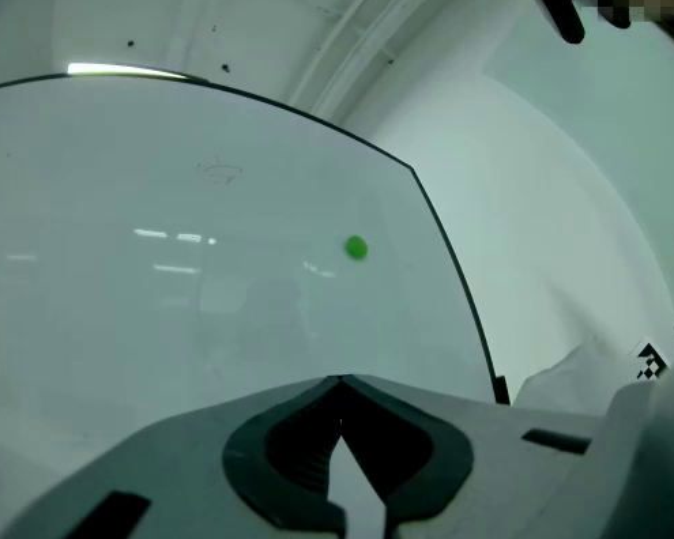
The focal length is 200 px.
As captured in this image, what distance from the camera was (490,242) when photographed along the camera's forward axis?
2.408ft

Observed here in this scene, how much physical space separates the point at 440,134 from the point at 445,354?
1.264m

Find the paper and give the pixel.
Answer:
[572,372]

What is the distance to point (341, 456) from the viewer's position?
0.135 metres

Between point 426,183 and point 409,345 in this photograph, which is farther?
point 426,183

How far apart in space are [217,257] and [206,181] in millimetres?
98

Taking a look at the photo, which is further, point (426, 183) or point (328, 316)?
point (426, 183)

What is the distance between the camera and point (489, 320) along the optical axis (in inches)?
26.99

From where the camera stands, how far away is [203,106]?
0.807 feet

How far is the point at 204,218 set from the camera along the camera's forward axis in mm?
177

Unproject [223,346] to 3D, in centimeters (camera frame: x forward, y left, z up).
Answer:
(13.9, 8.7, -5.9)

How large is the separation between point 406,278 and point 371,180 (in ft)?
0.684

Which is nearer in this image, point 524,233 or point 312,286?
point 312,286

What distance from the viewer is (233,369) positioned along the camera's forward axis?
135 mm

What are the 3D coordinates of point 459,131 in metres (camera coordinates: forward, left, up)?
(0.909, -0.667, 0.759)

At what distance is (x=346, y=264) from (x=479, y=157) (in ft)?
3.401

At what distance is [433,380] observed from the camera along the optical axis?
0.758ft

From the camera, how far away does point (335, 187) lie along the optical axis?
30.7 cm
